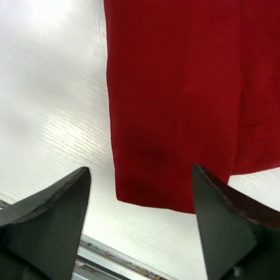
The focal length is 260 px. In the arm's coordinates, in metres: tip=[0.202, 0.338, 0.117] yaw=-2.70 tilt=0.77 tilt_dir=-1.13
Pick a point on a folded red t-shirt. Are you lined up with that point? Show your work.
Folded red t-shirt: at (182, 77)
Spot straight below the gripper: (143, 154)
Error right in the image ≈ 0.029 m
Error up in the image ≈ 0.059 m
Image right, in the arm's axes = (cos(yaw), sin(yaw)) = (cos(-2.70), sin(-2.70)) = (-0.904, -0.427)
Image up, in the arm's axes = (-sin(yaw), cos(yaw)) = (0.427, -0.904)
Move = error right × image right + error up × image up = 0.029 × (-0.904, -0.427) + 0.059 × (0.427, -0.904) = (-0.001, -0.066) m
New position = tip + move = (0.202, 0.338) + (-0.001, -0.066) = (0.201, 0.272) m
Distance to move = √((-0.001)² + (-0.066)²) = 0.066 m
Lined up (within 0.02 m)? 0.066 ≥ 0.02, so no
